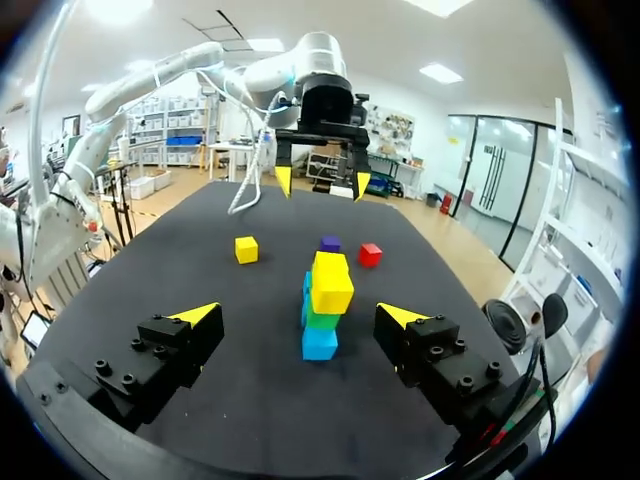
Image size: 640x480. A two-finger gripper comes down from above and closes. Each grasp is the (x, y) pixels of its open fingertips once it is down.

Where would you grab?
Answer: [[352, 256], [383, 263]]

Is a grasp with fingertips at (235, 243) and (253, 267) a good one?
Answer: Yes

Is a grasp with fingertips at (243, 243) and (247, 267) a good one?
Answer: Yes

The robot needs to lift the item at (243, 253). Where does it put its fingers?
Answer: [[230, 256], [260, 252]]

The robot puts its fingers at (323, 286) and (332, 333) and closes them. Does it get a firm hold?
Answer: No

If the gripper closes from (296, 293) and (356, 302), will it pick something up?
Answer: Yes

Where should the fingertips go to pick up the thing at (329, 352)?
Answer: [[299, 295], [352, 301]]

